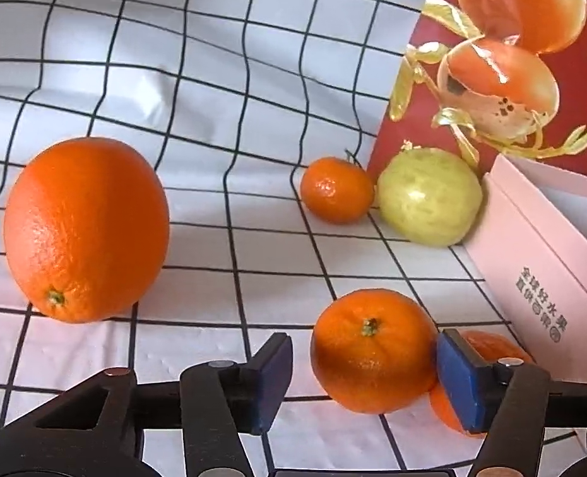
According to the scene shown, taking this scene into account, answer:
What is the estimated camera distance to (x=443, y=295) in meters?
0.253

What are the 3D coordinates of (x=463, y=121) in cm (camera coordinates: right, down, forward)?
(11.6, -8.1, 30.5)

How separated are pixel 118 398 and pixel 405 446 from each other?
12.1 cm

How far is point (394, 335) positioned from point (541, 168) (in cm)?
21.5

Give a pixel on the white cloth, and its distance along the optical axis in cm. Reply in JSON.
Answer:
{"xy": [118, 19], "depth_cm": 27.0}

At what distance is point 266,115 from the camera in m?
0.312

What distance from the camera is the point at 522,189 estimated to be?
0.813 feet

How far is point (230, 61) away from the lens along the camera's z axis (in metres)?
0.306

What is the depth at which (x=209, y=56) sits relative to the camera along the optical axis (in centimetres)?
29.6

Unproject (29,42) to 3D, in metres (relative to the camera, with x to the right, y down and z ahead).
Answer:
(-0.175, -0.122, 0.251)

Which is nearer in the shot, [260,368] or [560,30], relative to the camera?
[260,368]

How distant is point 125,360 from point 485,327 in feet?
0.591

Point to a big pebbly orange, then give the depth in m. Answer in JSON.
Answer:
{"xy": [86, 229], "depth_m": 0.150}

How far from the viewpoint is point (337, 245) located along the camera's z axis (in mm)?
275

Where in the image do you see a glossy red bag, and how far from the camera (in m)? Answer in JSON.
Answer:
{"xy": [567, 1], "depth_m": 0.247}

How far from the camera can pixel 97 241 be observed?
152mm

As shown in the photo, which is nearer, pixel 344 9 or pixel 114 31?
pixel 114 31

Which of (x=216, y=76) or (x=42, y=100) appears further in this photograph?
(x=216, y=76)

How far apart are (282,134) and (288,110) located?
17 mm

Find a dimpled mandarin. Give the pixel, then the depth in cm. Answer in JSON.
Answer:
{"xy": [372, 349], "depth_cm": 13.2}

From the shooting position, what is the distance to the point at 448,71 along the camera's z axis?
11.66 inches
